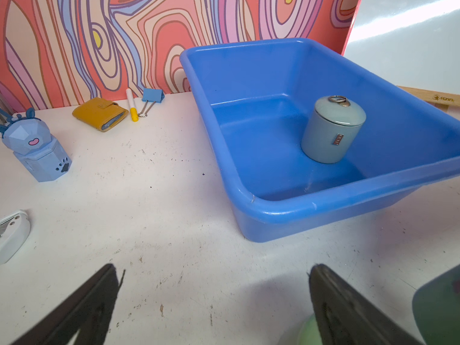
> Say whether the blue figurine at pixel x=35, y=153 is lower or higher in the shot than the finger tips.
Higher
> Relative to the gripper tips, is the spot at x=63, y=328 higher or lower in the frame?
Lower
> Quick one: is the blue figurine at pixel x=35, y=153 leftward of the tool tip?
Yes
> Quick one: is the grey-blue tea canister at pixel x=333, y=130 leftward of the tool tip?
No
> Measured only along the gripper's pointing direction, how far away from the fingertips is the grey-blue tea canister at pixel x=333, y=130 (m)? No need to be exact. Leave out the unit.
0.25
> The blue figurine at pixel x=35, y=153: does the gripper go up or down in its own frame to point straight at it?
down
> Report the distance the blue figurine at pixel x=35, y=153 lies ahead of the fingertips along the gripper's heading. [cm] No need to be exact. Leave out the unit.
23
